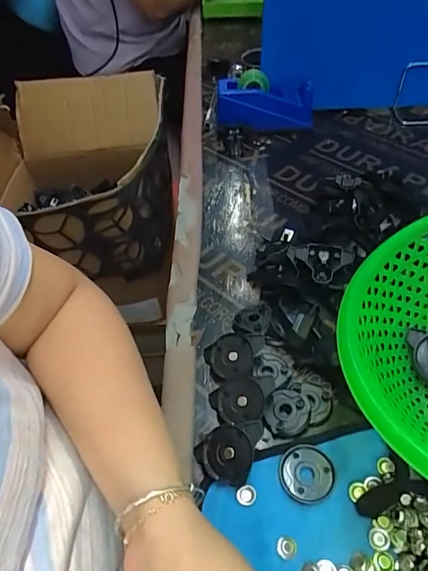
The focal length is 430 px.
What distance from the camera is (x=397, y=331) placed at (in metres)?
0.364

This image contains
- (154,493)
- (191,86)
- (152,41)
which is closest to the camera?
(154,493)

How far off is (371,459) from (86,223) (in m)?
0.443

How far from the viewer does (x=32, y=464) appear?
27.6cm

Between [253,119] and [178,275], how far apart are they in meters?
0.318

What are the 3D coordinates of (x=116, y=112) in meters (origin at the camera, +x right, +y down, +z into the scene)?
(-0.198, -0.352, 0.882)

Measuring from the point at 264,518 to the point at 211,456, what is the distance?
59mm

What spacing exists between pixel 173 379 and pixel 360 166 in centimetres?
41.3

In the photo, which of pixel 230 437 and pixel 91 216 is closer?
pixel 230 437

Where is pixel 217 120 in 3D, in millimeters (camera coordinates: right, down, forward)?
(6, -271, 711)

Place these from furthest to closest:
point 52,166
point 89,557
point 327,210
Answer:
point 52,166 → point 327,210 → point 89,557

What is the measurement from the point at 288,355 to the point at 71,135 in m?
0.732

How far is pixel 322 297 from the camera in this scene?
44.4cm

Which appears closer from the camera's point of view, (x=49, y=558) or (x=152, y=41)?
(x=49, y=558)

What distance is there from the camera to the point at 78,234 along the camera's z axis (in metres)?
0.600

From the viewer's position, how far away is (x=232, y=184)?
0.596 metres

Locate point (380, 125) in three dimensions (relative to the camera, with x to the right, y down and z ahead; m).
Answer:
(0.257, -0.246, 0.667)

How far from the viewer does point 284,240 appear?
0.503 m

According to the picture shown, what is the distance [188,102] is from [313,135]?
252mm

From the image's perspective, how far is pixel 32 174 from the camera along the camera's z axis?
3.029 feet

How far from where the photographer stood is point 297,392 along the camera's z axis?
38.5 cm

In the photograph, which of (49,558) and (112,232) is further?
(112,232)

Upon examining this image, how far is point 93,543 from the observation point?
0.984ft
